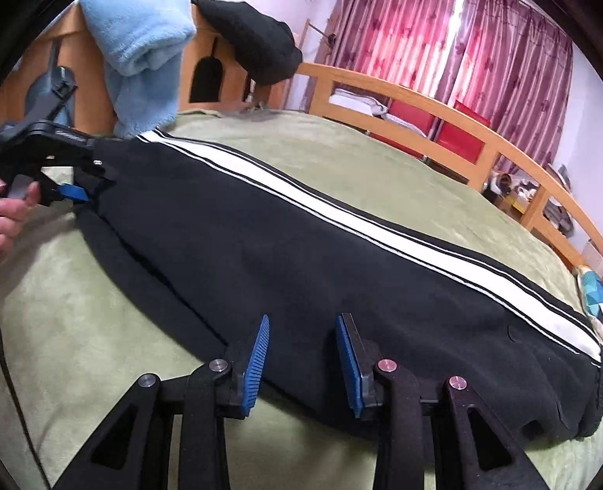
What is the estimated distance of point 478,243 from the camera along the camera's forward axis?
14.95 inches

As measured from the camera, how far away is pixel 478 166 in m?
0.637

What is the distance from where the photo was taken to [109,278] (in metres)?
0.151

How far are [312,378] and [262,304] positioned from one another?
2.19 inches

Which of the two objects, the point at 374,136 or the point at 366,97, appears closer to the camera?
the point at 374,136

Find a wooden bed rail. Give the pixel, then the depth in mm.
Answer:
(415, 99), 646 mm

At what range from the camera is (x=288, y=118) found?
0.779 metres

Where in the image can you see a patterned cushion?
(594, 290)

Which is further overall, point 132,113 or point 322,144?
point 322,144

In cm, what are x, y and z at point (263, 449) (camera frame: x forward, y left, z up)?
(9.3, 2.1, -10.9)

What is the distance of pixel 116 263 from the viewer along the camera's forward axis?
15.8 centimetres

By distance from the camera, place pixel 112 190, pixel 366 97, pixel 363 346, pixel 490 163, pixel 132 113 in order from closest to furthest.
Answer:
pixel 363 346 < pixel 112 190 < pixel 132 113 < pixel 490 163 < pixel 366 97

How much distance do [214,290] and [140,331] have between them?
0.063 m

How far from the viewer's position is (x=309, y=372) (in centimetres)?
12.1

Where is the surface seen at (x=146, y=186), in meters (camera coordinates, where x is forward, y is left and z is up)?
(0.223, 0.172, 0.067)

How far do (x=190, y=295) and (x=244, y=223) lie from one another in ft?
0.248

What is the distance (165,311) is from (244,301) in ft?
0.190

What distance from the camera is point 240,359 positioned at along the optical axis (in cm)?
8.1

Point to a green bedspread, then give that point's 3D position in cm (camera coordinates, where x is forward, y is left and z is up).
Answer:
(376, 169), at (53.3, -17.6, 18.0)

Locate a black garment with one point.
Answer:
[255, 36]

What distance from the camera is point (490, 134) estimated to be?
559mm

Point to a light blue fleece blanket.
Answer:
(141, 52)
